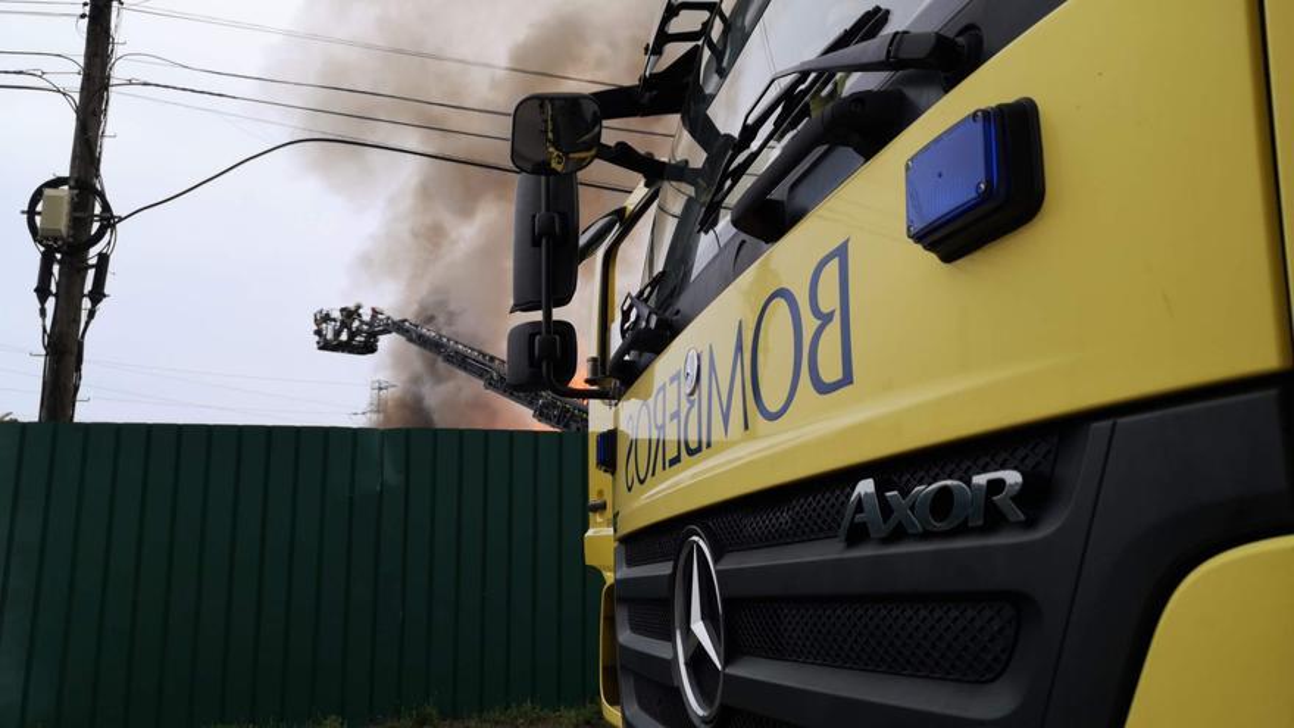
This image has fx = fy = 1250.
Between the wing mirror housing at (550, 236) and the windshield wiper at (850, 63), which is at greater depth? wing mirror housing
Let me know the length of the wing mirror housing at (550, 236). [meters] 0.78
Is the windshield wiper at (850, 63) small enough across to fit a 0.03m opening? no
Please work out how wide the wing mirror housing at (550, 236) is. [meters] 0.23
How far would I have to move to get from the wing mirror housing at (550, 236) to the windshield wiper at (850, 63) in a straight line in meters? 1.39
